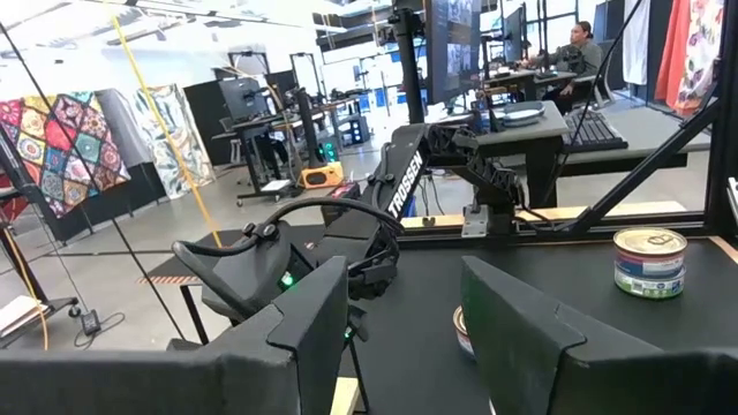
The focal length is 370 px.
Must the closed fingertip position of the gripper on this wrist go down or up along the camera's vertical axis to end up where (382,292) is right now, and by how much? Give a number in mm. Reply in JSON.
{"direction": "down", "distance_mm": 53}

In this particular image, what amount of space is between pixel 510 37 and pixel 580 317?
422.3 cm

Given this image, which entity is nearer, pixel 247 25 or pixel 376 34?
pixel 376 34

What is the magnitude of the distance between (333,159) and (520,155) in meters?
4.03

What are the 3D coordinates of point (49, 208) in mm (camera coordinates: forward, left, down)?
(3896, 3409, -41)

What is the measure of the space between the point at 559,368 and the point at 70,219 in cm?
524.5

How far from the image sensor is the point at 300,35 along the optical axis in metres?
5.42

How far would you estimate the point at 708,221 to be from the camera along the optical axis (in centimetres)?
64.7

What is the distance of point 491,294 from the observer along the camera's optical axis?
8.5cm

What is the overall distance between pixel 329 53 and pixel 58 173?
361.3 cm

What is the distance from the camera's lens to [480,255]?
74.3cm

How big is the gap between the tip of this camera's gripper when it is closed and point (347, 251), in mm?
231

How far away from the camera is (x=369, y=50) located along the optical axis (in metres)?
5.32

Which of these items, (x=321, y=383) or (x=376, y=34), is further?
(x=376, y=34)

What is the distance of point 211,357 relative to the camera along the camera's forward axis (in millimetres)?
36

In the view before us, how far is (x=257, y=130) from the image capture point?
4.26 metres

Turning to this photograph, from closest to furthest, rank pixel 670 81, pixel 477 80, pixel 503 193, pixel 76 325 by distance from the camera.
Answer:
1. pixel 503 193
2. pixel 477 80
3. pixel 76 325
4. pixel 670 81

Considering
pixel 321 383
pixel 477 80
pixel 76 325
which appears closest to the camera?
pixel 321 383

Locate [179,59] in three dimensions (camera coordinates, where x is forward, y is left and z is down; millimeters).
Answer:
(5372, 2797, -2213)

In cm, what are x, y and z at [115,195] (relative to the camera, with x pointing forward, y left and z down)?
(476.3, 329.7, -21.3)

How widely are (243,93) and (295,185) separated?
1248mm

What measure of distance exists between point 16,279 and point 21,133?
5.732 ft

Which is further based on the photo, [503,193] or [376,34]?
[376,34]

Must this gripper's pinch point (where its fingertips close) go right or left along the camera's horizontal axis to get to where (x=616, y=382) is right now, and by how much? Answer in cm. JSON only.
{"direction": "right", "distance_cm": 2.2}

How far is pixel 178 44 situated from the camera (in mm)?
5305

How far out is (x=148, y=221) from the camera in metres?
4.77

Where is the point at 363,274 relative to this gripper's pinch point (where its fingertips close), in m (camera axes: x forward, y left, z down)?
(0.206, 0.017, 0.034)
